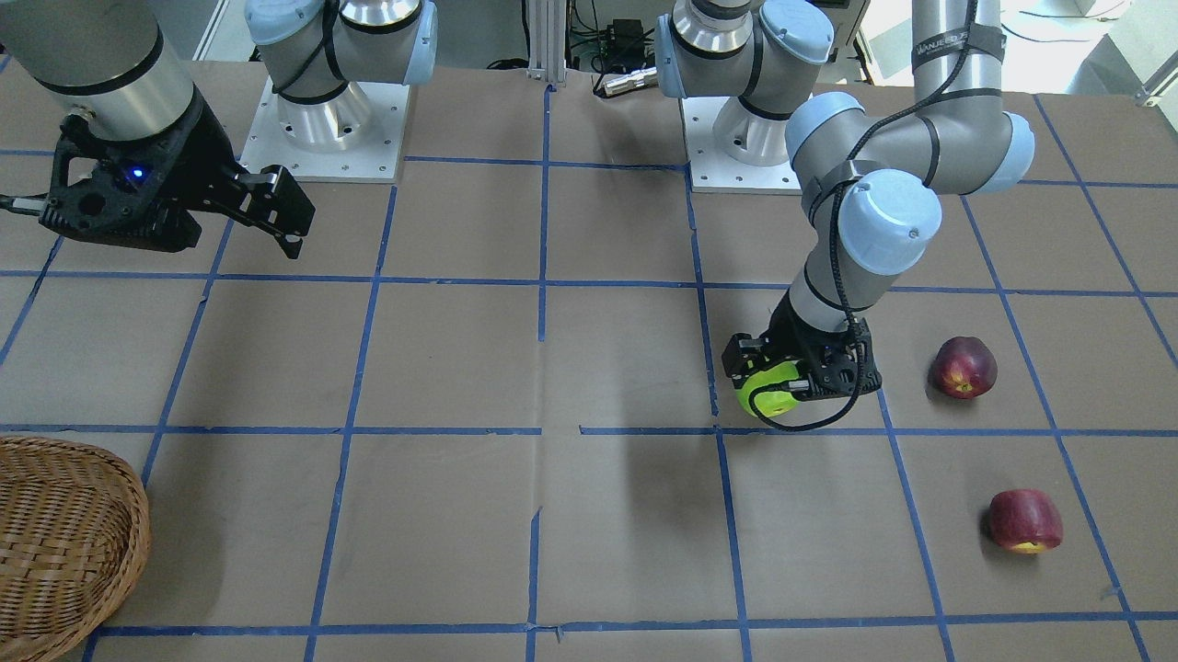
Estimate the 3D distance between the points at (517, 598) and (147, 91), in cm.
60.6
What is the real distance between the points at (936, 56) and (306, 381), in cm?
82.2
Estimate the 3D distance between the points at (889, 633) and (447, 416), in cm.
60.2
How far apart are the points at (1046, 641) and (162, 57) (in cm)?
102.1
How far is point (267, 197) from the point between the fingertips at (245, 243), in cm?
11.6
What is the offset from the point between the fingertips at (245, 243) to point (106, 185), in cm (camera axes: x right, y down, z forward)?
0.8, -1.1, -17.6
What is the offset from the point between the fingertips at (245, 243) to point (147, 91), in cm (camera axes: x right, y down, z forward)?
4.2, -6.5, -18.8
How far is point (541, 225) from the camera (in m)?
1.028
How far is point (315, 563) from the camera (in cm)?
75.7
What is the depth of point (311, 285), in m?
0.949
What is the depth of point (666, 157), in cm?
111.3
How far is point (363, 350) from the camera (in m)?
0.902
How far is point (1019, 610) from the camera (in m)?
0.767
